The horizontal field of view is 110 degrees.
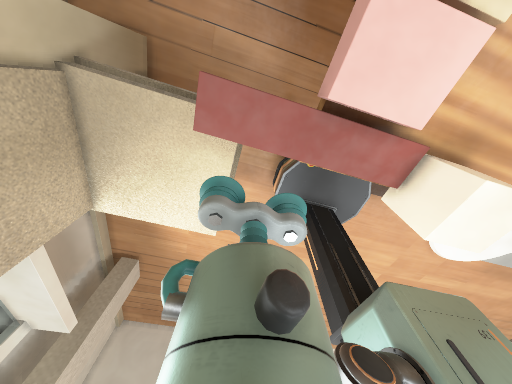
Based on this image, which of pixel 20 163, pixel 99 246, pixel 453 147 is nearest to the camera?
pixel 453 147

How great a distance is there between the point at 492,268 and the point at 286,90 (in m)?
2.66

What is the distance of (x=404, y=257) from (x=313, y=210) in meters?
1.39

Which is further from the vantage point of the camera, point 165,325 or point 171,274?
point 165,325

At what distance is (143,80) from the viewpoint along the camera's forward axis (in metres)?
0.61

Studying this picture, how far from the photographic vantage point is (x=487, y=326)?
0.40 meters

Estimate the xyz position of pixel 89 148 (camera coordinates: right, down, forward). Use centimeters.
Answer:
(-61.0, -15.9, 66.0)

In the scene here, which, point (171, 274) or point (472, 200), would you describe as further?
point (472, 200)

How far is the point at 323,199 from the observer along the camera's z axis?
1.08 m

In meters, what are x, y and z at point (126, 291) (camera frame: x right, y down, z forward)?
(-1.141, 0.877, 1.589)

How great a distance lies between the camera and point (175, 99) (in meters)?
0.58

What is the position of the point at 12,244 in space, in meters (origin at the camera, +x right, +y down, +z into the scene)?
(-0.697, 0.150, 0.516)

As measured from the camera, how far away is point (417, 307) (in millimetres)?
393

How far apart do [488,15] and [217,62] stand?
3.189 ft

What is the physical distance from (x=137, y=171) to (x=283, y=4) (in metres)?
0.99

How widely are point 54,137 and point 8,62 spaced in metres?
0.19

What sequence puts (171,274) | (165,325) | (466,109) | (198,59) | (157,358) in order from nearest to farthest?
(171,274) → (466,109) → (198,59) → (157,358) → (165,325)

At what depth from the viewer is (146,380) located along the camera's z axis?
6.539ft

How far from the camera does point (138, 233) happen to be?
1.58 metres

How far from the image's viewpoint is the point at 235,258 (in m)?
0.06

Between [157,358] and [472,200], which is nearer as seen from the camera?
[472,200]

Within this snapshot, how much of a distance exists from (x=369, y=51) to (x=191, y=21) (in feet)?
3.25

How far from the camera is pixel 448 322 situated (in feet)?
1.25
